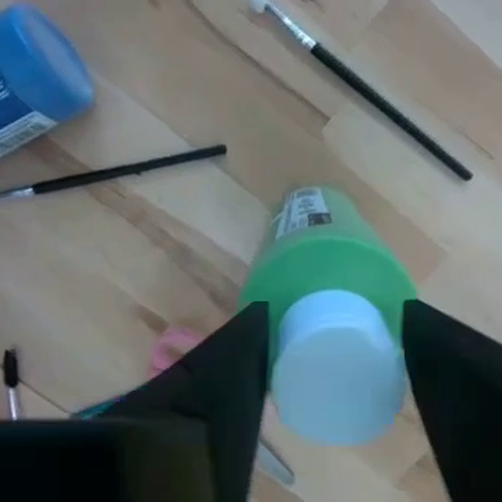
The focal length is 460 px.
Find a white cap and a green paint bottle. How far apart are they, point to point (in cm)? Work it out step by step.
White cap: pixel (336, 384), depth ~ 9.1 cm
Green paint bottle: pixel (329, 279), depth ~ 10.9 cm
Difference across the image ~ 2.0 cm
Depth difference = 10.9 - 9.1 = 1.8 cm
Straight-line distance = sqrt(difference across the image**2 + depth difference**2) = sqrt(2.0**2 + 1.8**2) = 2.7 cm
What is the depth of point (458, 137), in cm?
24.0
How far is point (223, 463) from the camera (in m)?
0.063
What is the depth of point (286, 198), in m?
0.232
